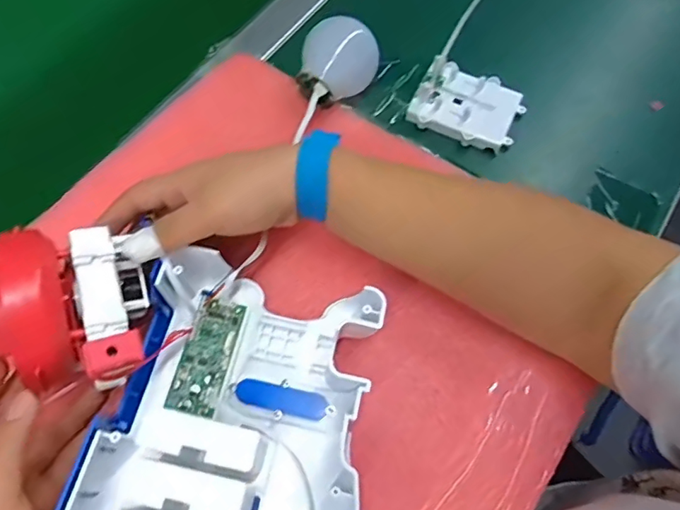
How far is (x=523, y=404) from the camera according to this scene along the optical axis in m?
0.325

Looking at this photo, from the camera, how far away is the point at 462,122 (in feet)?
1.371

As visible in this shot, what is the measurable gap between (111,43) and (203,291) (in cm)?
75.8

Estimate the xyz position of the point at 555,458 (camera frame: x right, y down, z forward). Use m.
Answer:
(0.129, 0.121, 0.310)

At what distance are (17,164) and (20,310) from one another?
79.0cm

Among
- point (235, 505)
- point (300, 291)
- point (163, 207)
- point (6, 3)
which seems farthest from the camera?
point (6, 3)

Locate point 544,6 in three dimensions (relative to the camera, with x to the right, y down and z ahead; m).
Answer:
(0.222, -0.270, 0.565)

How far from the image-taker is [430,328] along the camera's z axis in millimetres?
348

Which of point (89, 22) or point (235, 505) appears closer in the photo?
point (235, 505)

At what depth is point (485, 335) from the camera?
13.52 inches

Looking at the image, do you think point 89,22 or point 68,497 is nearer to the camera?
point 68,497

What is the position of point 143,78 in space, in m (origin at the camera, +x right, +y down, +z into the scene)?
(-0.357, -0.321, 0.949)

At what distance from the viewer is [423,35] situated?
724 mm

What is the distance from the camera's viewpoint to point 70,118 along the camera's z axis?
93.3 cm

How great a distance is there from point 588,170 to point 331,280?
22.3 cm

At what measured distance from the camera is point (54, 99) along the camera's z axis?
36.11 inches

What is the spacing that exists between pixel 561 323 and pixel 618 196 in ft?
0.512

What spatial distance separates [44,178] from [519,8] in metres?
0.820

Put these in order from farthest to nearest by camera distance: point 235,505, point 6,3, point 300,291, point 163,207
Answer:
point 6,3 > point 300,291 > point 163,207 > point 235,505

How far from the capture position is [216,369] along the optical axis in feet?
1.059

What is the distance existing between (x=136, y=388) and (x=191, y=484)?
0.086 meters

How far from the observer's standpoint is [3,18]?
84.3cm

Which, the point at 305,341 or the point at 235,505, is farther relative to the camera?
the point at 305,341
